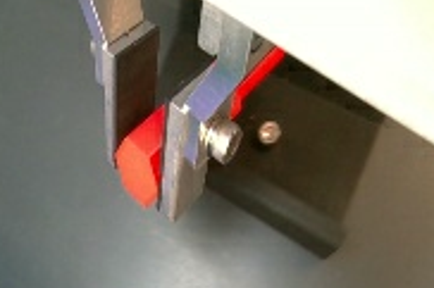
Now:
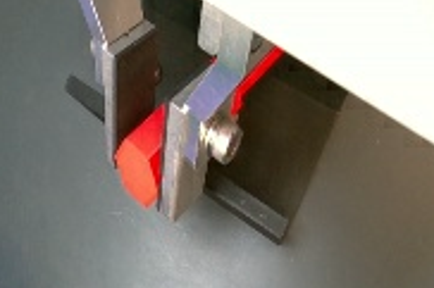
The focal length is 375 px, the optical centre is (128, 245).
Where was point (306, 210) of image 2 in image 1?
[349, 223]
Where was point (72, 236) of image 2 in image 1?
[105, 257]
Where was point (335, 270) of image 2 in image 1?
[382, 282]
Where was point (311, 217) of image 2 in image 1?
[355, 230]
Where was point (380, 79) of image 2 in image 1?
on the gripper
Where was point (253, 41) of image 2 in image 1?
on the gripper
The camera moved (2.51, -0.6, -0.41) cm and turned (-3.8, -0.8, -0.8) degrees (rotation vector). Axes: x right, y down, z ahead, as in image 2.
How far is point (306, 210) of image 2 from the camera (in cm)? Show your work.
Match in image 1: (349, 223)
Lens distortion: small, but non-square pixels can throw off triangulation
Estimated depth ≈ 19.5 cm
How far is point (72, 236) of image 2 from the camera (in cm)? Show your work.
Match in image 1: (105, 257)
Lens distortion: small
With the camera's turn undone = (105, 257) rotated by (3.8, 0.8, 0.8) degrees = (110, 232)
Parallax in x = 110 - 72 = 38 px
Pixels from centre = 110 - 128 = -18 px
Depth = (focal length × move right - pixels from centre × move ahead) / parallax = (375 × 2.51 - (-18) × (-0.41)) / 38 = (941.25 - 7.38) / 38 = 933.87 / 38 = 24.6 cm
